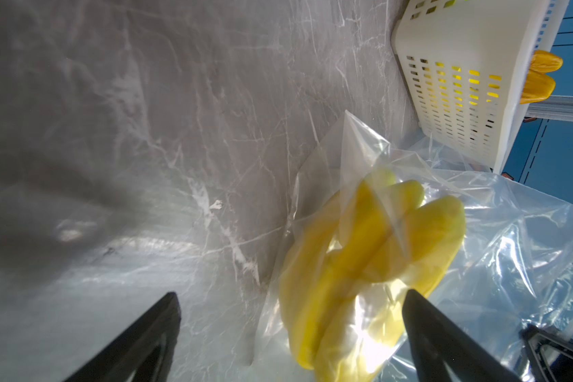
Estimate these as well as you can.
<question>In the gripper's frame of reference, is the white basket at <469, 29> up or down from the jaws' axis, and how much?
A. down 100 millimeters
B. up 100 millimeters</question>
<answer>B</answer>
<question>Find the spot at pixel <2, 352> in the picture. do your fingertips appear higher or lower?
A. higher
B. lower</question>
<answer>A</answer>
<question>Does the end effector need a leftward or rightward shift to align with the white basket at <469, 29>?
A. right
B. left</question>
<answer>A</answer>
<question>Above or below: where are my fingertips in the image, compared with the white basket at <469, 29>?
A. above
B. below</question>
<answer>B</answer>
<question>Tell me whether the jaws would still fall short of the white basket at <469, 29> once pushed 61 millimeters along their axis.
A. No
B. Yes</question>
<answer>B</answer>
